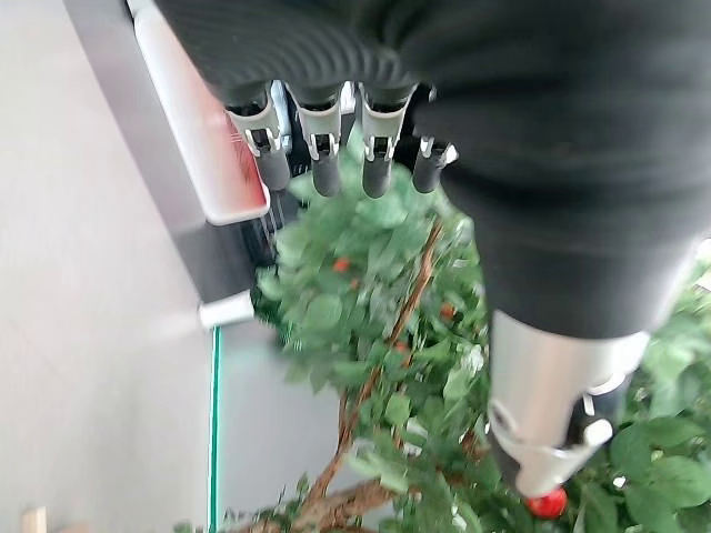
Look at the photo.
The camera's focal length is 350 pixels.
Please identify which of the surface at (539, 274) and the surface at (402, 324) is nearest the camera. Answer in a sentence. I'd say the surface at (539, 274).
Please identify which of the surface at (364, 413) and the surface at (281, 179) is nearest the camera. Answer in a sentence. I'd say the surface at (281, 179).
Let me know the depth of the surface at (534, 143). Answer in a sentence. That's 0.067 metres.
please estimate depth for the surface at (506, 220)
Tell me briefly. Close to 0.075 metres.
How far from the camera would you say the surface at (568, 159) is? Answer in a sentence. I'd say 0.066 metres.
Please estimate how far the surface at (506, 220) lies from the surface at (534, 143). Tell me briefly. ~0.016 metres
